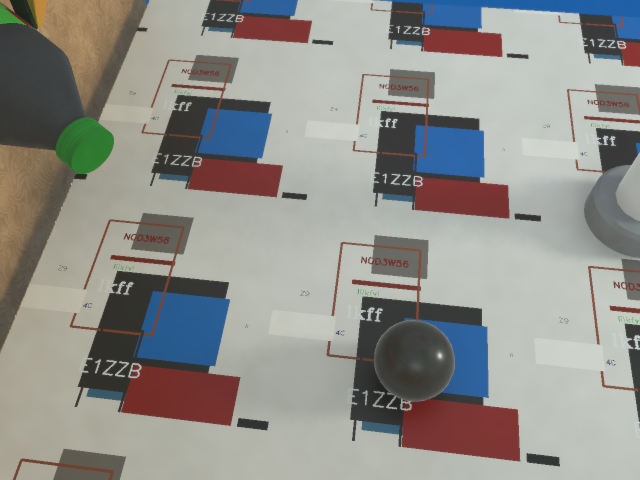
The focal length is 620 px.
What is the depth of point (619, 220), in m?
0.59
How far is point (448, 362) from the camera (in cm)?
49.5
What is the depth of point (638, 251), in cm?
59.2
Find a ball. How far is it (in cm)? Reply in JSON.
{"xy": [414, 360], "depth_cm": 48.5}
